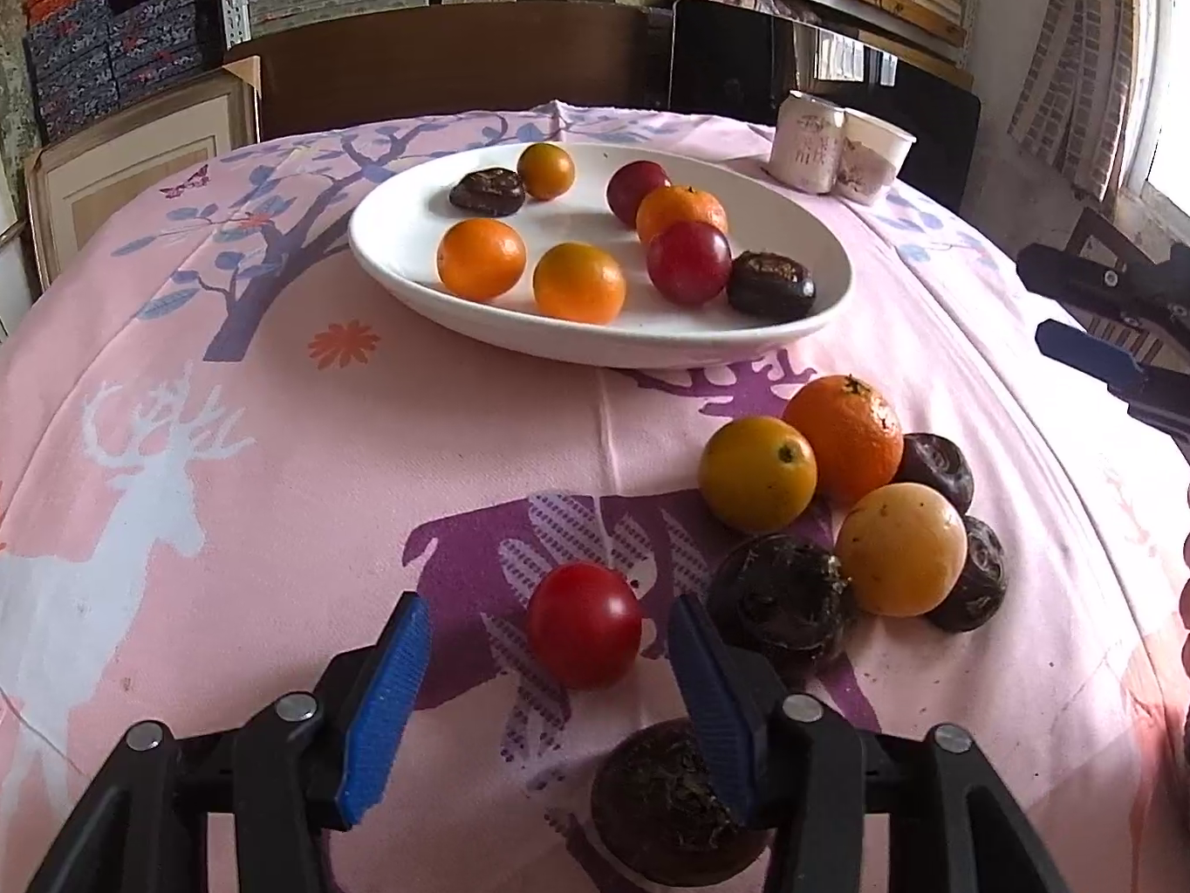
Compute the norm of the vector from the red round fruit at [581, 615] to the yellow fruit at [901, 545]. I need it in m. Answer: It's about 0.090 m.
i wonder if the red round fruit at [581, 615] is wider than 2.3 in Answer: No
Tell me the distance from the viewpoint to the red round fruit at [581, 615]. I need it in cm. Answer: Its depth is about 11.8 cm.
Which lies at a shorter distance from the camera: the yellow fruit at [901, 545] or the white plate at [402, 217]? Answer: Looks like the yellow fruit.
